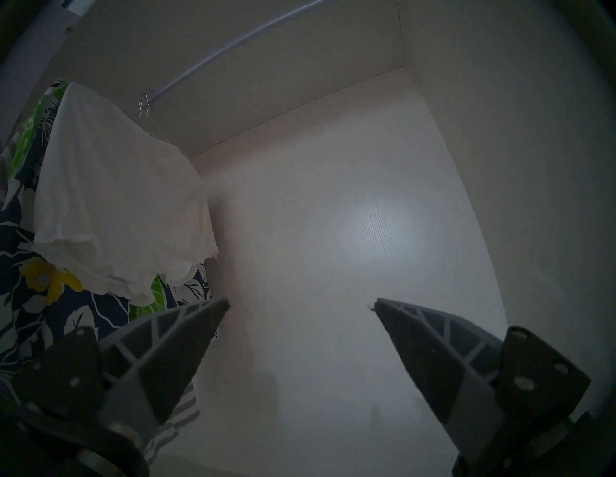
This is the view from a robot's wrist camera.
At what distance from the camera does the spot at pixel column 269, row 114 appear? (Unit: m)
around 0.656 m
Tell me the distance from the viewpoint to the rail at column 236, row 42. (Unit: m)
around 0.426 m
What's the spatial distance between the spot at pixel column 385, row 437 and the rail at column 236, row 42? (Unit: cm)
around 83.8 cm
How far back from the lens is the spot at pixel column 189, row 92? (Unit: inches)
around 20.4 in
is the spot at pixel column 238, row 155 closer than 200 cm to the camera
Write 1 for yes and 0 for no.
1
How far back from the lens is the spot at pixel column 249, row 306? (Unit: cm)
around 55.6 cm
